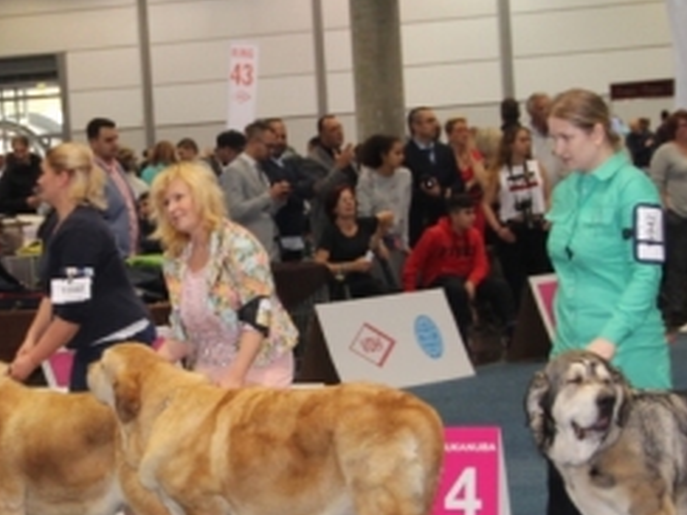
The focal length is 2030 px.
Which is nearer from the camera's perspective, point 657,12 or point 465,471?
point 465,471

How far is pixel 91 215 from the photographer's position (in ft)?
23.9

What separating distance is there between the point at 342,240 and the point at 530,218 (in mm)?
2064

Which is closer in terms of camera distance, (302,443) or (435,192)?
(302,443)

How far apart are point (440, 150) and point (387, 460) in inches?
382

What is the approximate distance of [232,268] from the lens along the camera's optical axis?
22.2 feet

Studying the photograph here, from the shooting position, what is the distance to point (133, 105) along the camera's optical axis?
2964 cm

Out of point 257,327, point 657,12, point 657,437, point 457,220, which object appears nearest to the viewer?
point 657,437

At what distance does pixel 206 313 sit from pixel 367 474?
950 millimetres

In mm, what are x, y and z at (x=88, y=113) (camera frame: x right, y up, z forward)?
(-3752, 2122, 29876)

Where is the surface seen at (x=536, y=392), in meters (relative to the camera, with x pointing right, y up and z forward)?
(0.53, -0.37, 5.66)

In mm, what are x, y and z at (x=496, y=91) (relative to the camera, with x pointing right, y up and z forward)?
(2055, 2233, 27790)

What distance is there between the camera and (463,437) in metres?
7.73

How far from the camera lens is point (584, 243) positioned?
5944 millimetres

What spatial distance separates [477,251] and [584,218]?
8423 mm

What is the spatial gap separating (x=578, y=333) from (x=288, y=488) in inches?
40.2

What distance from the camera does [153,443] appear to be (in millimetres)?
6495

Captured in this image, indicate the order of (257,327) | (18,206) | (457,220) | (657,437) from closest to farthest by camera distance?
(657,437) < (257,327) < (457,220) < (18,206)

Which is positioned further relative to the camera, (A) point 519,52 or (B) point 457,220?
(A) point 519,52

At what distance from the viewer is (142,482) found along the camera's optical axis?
6.60 metres

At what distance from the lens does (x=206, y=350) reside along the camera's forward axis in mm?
6881

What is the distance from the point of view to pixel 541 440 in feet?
18.6

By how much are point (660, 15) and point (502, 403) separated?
15752 millimetres
